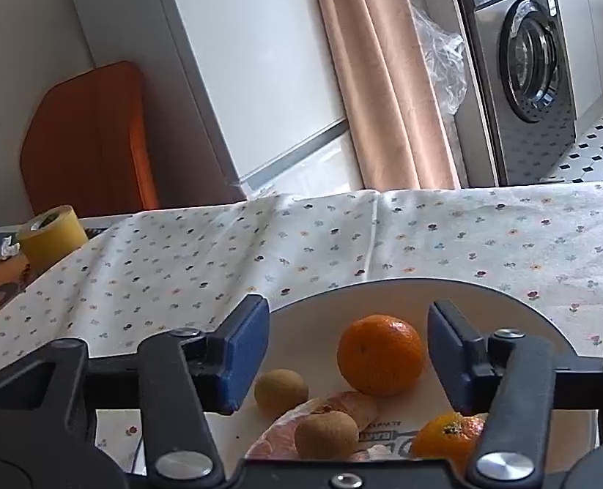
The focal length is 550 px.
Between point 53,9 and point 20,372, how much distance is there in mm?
1461

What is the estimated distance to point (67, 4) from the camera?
126.7 cm

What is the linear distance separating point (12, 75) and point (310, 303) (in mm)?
1271

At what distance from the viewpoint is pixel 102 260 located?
1.756 feet

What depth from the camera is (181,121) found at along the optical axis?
1.111 m

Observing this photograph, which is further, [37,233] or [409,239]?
[37,233]

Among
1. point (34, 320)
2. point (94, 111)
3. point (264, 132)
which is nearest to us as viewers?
point (34, 320)

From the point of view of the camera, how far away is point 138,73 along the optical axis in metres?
1.133

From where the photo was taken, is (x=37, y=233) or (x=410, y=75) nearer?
(x=37, y=233)

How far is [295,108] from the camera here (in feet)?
3.776

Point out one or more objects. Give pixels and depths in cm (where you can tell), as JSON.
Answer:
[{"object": "pale fruit", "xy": [280, 389], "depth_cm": 27.6}, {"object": "large orange", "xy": [379, 355], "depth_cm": 25.9}, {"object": "small orange", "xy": [446, 434], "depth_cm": 20.0}, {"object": "kiwi", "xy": [325, 434]}]

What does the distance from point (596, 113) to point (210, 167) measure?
177.0 centimetres

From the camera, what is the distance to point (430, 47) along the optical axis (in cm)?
135.1

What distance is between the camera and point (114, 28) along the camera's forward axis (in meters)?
1.154

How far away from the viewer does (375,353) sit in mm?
260

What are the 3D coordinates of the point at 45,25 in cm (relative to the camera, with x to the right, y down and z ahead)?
(-69.1, -55.2, 124.7)

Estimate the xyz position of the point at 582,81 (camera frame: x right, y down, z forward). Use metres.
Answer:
(1.138, -0.641, 1.932)

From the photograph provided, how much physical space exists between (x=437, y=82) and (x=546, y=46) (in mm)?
638
